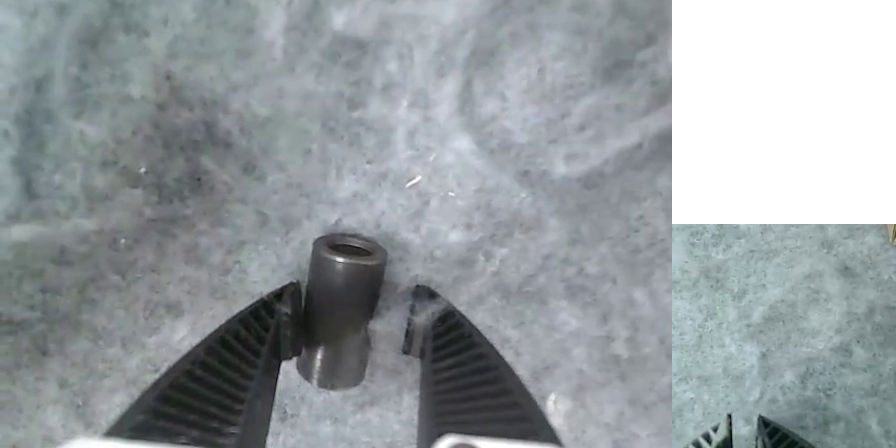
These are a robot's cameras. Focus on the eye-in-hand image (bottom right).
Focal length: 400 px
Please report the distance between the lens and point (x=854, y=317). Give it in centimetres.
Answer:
17.9 cm.
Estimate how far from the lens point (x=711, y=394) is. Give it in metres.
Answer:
0.172 m.
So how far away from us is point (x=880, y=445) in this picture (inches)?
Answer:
6.1 in.
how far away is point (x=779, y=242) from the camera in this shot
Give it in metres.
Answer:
0.201 m.
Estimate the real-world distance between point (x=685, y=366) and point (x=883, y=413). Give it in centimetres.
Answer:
8.9 cm.
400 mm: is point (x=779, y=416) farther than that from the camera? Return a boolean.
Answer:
False
